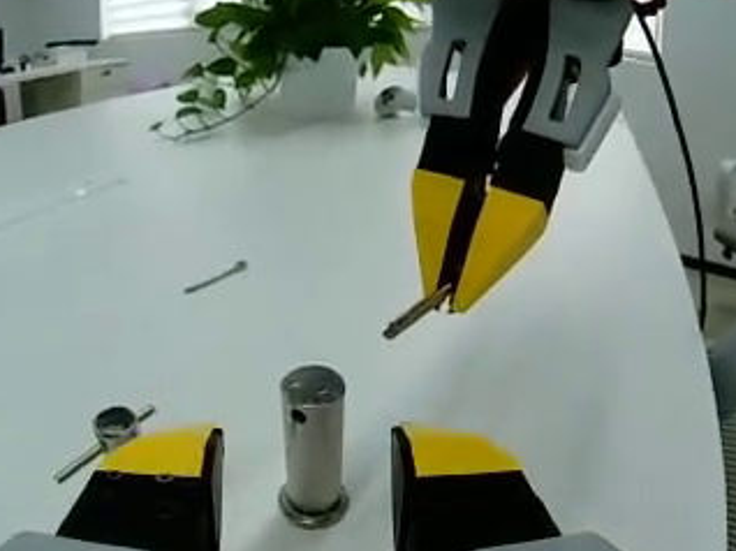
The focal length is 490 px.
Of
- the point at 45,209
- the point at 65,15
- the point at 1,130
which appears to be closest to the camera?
the point at 45,209

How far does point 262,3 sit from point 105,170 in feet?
1.44

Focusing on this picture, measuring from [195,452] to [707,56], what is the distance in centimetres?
245.2

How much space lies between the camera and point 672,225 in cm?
206.1

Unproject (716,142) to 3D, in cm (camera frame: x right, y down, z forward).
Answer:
(165.0, -54.0, 179.9)

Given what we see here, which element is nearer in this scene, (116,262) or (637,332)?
(637,332)

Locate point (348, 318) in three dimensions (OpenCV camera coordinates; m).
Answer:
(-0.011, 0.026, 0.292)

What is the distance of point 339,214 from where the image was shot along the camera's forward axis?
1.433 feet

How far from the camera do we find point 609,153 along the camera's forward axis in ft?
2.38

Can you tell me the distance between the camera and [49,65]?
8.578 feet

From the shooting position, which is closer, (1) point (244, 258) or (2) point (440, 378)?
(2) point (440, 378)

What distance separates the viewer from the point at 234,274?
33.0 centimetres

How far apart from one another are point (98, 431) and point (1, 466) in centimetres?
10.1

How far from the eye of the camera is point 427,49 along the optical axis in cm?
17.7

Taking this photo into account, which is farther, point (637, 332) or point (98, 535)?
point (637, 332)

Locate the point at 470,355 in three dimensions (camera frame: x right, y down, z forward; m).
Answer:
(0.057, 0.045, 0.265)

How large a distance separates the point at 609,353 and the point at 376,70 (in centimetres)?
75.7

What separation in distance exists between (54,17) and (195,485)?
5323 millimetres

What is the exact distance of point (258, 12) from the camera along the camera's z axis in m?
0.67

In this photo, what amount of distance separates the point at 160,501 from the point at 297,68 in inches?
29.62

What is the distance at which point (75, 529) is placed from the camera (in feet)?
0.20

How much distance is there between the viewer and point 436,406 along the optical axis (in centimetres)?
23.0

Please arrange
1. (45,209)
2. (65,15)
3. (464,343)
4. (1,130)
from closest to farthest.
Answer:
(464,343), (45,209), (1,130), (65,15)
